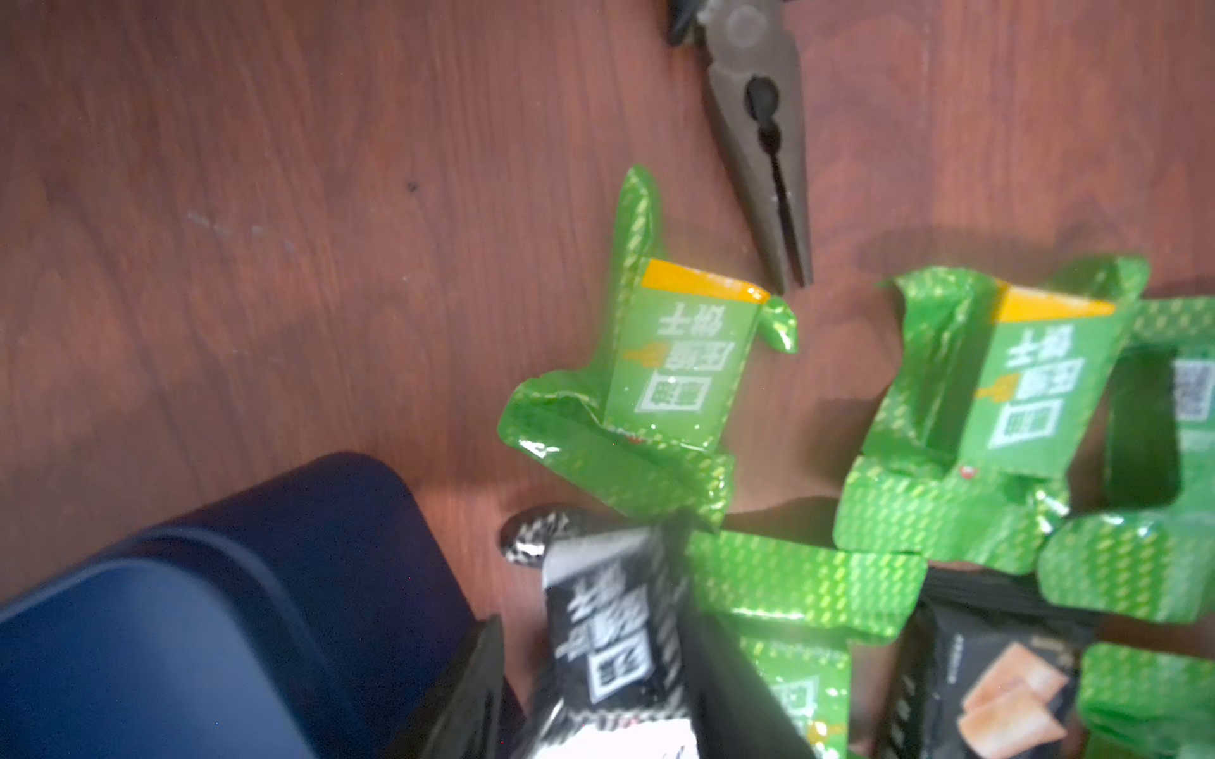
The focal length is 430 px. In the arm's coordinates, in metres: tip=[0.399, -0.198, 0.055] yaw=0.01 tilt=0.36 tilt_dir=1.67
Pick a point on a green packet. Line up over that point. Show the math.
Green packet: pixel (955, 486)
Where the gripper would land: (602, 594)
Offset right in the image ≈ 0.094 m
Offset up in the image ≈ 0.023 m
Image right, in the arm's axes = (cos(yaw), sin(yaw)) = (cos(0.01), sin(0.01)) = (1.000, 0.010)
Image up, in the arm's axes = (-sin(yaw), cos(yaw)) = (-0.010, 1.000)
Move = offset right · image right + offset up · image up = 0.094 · (1.000, 0.010) + 0.023 · (-0.010, 1.000) = (0.094, 0.024) m
Target = tip + move = (0.399, -0.198) + (0.094, 0.024) = (0.493, -0.174) m
Length of the move = √(0.094² + 0.024²) = 0.097 m
Lined up already (within 0.02 m)? 0.097 ≥ 0.02, so no
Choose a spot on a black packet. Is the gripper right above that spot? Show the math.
Black packet: pixel (984, 618)
Where the gripper would land: (602, 594)
Offset right in the image ≈ 0.111 m
Offset up in the image ≈ -0.016 m
Image right, in the arm's axes = (cos(yaw), sin(yaw)) = (cos(0.01), sin(0.01)) = (1.000, 0.010)
Image up, in the arm's axes = (-sin(yaw), cos(yaw)) = (-0.010, 1.000)
Move = offset right · image right + offset up · image up = 0.111 · (1.000, 0.010) + (-0.016) · (-0.010, 1.000) = (0.111, -0.015) m
Target = tip + move = (0.399, -0.198) + (0.111, -0.015) = (0.510, -0.213) m
Length of the move = √(0.111² + (-0.015)²) = 0.112 m
Lined up (within 0.02 m)? 0.112 ≥ 0.02, so no
